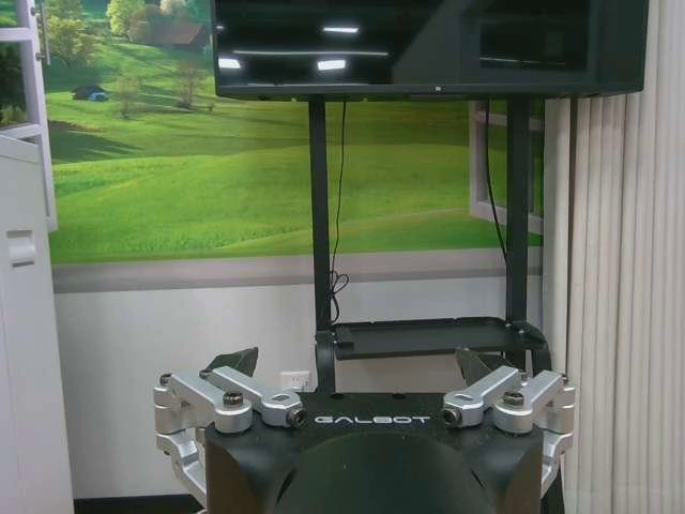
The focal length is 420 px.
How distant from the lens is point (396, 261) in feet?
3.944

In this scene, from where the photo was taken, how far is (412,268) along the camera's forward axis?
1206 millimetres

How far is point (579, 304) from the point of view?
42.66 inches

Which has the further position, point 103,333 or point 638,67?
point 103,333

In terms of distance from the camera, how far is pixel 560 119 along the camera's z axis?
1.054 m

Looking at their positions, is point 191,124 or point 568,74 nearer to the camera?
point 568,74

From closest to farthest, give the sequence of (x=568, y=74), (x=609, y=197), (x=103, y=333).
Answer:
(x=568, y=74)
(x=609, y=197)
(x=103, y=333)

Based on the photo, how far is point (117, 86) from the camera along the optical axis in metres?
1.129

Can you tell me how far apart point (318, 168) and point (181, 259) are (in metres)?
0.479

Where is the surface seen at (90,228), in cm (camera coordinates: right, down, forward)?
(-69.3, -8.9, 116.6)

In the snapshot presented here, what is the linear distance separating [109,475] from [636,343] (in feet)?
5.045

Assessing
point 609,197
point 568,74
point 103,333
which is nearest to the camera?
point 568,74

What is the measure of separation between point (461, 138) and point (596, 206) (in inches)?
15.28

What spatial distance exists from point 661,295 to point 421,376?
2.191ft

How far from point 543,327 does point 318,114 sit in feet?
2.749

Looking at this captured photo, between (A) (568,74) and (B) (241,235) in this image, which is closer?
(A) (568,74)

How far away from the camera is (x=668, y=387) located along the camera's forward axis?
3.629 ft

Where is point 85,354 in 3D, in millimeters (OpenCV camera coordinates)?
(-732, 273, 1204)

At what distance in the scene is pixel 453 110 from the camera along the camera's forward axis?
1160mm

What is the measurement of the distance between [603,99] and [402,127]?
1.632ft

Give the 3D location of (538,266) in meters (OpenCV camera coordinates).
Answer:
(0.581, 0.016, 1.210)

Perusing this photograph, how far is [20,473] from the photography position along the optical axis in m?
0.821

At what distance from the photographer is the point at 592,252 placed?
1.071 meters
